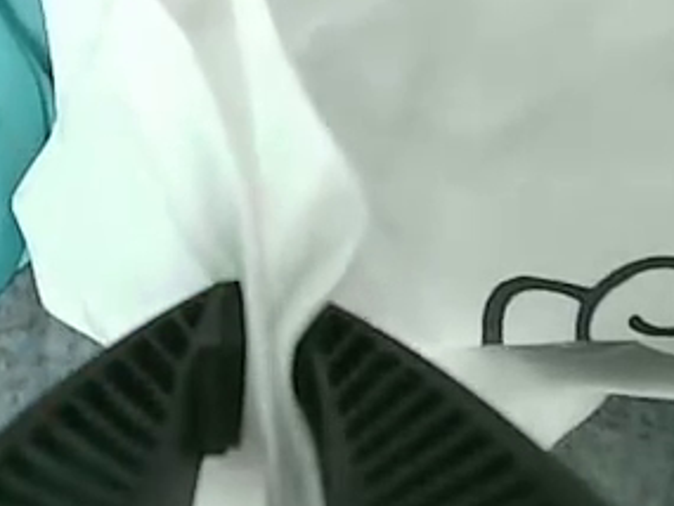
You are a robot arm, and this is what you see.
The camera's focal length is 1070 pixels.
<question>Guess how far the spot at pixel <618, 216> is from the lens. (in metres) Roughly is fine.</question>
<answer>0.20 metres</answer>
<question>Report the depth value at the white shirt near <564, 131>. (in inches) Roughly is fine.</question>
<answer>8 inches</answer>
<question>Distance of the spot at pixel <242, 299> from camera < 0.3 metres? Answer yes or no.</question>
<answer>Yes</answer>
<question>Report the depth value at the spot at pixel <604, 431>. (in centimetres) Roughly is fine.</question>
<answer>24 centimetres</answer>
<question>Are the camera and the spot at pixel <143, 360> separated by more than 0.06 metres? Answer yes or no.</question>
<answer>Yes</answer>
